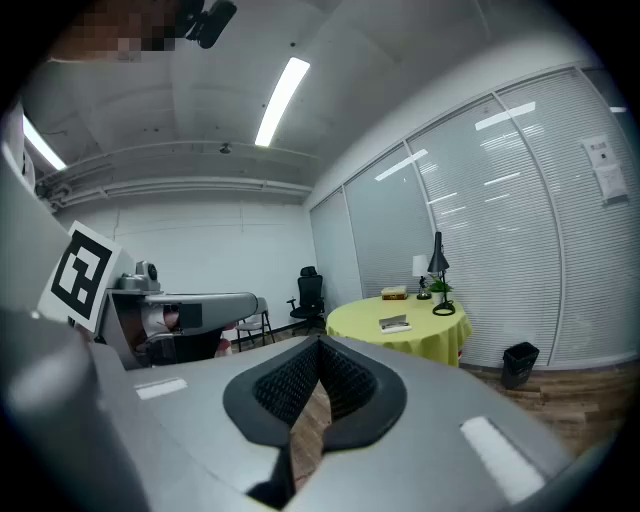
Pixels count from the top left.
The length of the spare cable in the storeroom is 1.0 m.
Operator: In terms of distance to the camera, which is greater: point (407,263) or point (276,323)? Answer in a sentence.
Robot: Given point (407,263) and point (276,323), the farther one from the lens is point (276,323).
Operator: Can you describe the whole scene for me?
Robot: This is a wide-angle view of an indoor room with a white back wall, strip lights on the ceiling and a wall of glass panels with blinds on the right. A round table with a cloth stands near the glass, holding lamps, a plant and a few other items. Grey robot or gripper parts fill the foreground, and there are chairs towards the back.
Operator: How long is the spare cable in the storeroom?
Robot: 1.0 m
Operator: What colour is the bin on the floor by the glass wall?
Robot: The bin is black.
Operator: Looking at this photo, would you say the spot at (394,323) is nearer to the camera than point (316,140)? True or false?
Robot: true
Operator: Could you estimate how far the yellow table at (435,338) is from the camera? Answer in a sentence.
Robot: The distance between the lens and the yellow table at (435,338) is 0.55 m.
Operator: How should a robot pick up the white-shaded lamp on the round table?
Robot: Grip it gently by its stem or base rather than the shade, and keep it upright while lifting.
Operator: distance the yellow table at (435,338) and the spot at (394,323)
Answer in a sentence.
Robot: Measured point to point, the yellow table at (435,338) and the spot at (394,323) are 0.23 m apart.
